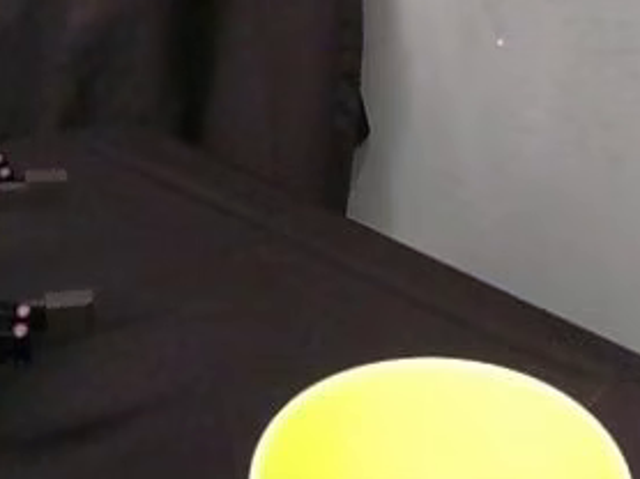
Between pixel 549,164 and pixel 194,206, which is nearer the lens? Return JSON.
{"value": "pixel 194,206"}
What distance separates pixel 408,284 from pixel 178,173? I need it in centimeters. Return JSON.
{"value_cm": 26.3}
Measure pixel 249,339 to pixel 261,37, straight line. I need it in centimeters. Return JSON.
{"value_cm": 45.4}
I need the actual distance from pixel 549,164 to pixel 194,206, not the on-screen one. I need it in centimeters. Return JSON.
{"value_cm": 35.6}
